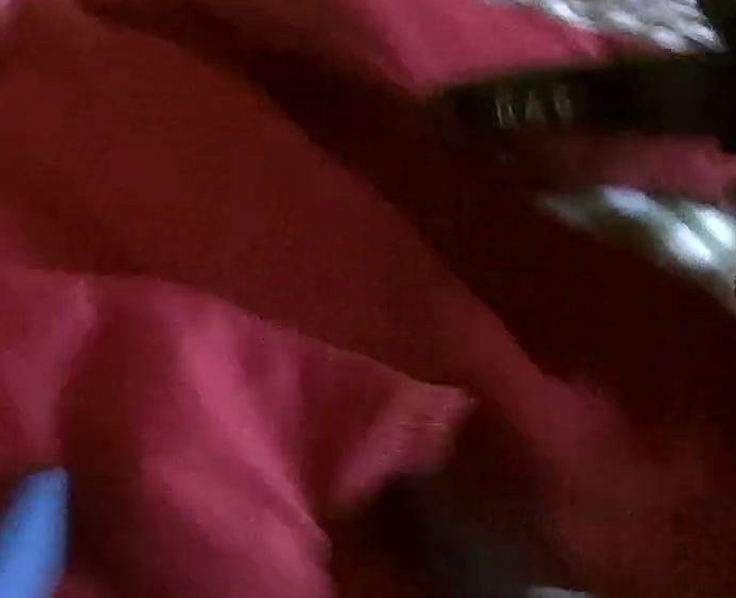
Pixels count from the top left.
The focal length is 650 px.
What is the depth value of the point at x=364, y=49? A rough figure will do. about 19 cm
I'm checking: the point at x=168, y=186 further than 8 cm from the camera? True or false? true
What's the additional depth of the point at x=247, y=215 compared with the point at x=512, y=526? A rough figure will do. about 4 cm
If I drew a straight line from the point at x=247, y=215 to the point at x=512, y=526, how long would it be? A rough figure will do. about 9 cm
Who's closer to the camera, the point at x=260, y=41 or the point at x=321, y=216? the point at x=321, y=216
